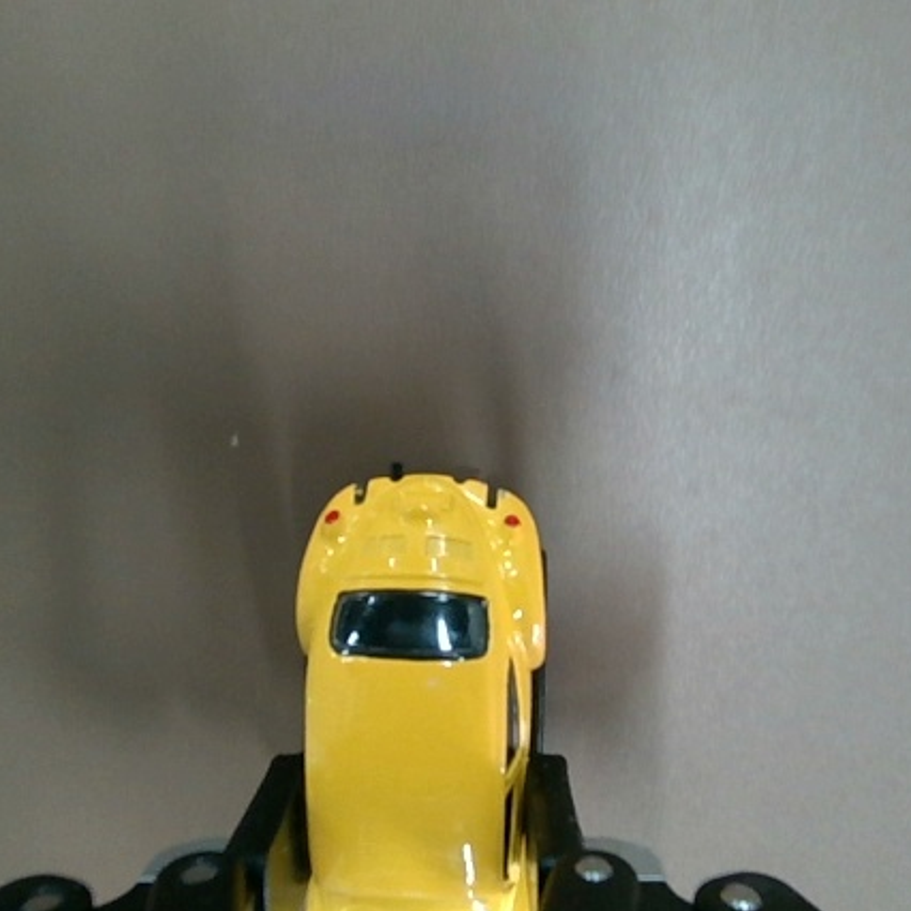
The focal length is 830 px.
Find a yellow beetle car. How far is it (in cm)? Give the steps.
Position in the image: (422, 621)
Edge pixels: (306, 730), (533, 730)
Size in the image = 533 − 306 = 227 px
Physical size ≈ 3.9 cm
Distance = focal length × physical size / size in the image = 830 × 3.9 / 227 = 14.3 cm
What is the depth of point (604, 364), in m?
0.15
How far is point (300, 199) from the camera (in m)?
0.15
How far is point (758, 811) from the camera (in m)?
0.17
